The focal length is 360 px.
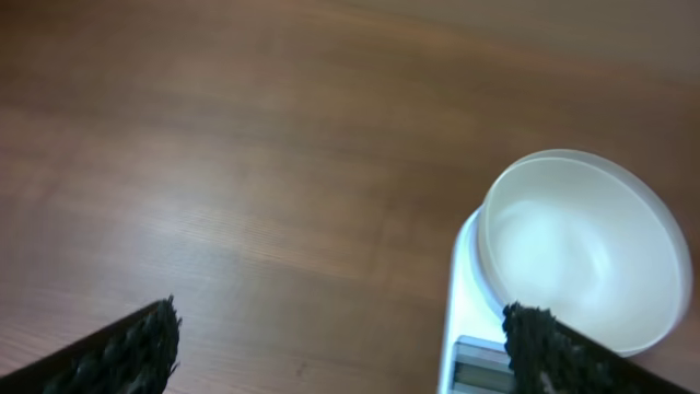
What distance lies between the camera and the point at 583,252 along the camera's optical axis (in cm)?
34.8

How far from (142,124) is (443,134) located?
14.41 inches

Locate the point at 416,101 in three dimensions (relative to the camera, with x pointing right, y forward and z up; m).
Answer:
(0.084, 0.461, 0.125)

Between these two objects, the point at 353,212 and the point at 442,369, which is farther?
the point at 353,212

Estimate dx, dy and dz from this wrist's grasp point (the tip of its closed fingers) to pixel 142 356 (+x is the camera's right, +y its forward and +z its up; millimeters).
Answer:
(-47, -15, -3)

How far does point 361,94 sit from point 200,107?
0.202 metres

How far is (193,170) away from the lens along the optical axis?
403 mm

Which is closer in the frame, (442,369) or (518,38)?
(442,369)

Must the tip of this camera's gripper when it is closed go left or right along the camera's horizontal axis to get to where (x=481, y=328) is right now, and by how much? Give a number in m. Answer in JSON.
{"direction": "right", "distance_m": 0.124}

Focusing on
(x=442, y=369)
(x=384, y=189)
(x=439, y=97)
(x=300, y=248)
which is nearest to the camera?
(x=442, y=369)

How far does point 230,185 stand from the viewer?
39.9 cm

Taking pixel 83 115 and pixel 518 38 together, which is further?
pixel 518 38

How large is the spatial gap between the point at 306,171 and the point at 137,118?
0.712ft

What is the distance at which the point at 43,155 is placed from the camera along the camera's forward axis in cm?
39.9

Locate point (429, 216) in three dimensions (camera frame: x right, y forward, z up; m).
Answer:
(0.088, 0.399, -0.021)

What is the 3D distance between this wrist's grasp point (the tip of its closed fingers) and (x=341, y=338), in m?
0.269

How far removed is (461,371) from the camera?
1.053 feet

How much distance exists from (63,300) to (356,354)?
0.945 feet

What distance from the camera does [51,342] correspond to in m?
0.327

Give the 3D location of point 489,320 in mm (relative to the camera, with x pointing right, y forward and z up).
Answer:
(131, 335, -116)

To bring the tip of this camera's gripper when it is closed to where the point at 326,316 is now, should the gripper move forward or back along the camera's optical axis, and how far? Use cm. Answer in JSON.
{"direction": "forward", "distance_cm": 25.5}

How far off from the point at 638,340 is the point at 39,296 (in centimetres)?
52.5

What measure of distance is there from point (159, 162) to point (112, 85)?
0.134 metres

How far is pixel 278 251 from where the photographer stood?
14.69 inches

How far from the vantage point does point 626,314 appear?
29.6 cm

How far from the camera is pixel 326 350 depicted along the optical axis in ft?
1.111

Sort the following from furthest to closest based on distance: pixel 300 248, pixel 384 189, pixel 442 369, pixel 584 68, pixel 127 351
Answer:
pixel 584 68 → pixel 384 189 → pixel 300 248 → pixel 442 369 → pixel 127 351
